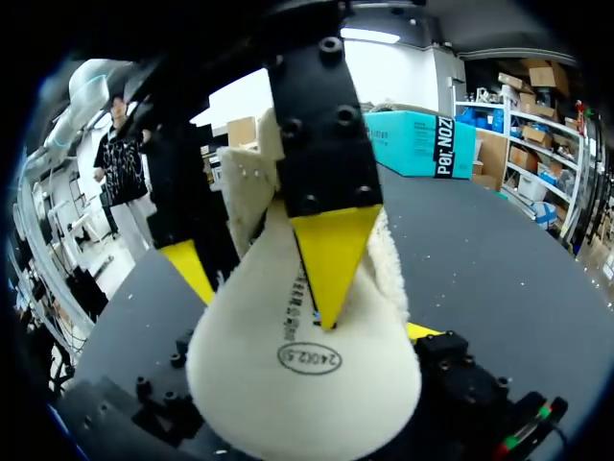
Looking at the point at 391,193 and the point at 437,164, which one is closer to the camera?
the point at 391,193

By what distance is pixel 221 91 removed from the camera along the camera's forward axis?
7.072 feet

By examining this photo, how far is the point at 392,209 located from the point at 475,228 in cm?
12.0

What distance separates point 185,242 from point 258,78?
3.347 meters

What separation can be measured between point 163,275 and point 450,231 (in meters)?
0.333

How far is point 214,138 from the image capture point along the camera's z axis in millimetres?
2466

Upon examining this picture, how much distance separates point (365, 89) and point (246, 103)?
6.200ft

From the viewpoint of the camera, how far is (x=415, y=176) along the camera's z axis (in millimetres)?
392

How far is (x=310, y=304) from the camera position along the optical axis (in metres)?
0.064

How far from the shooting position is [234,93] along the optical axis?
2212 mm

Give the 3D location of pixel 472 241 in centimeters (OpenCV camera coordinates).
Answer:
(17.5, -0.4, 18.3)

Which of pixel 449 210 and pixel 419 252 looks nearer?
pixel 419 252

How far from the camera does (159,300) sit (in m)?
0.141

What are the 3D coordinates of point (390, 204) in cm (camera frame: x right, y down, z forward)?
(10.1, -5.9, 27.1)

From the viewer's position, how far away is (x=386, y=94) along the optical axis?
2544 mm

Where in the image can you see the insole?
[302,370]

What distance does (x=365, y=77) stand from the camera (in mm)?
2370

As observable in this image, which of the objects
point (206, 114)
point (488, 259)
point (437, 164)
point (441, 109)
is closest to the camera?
point (488, 259)
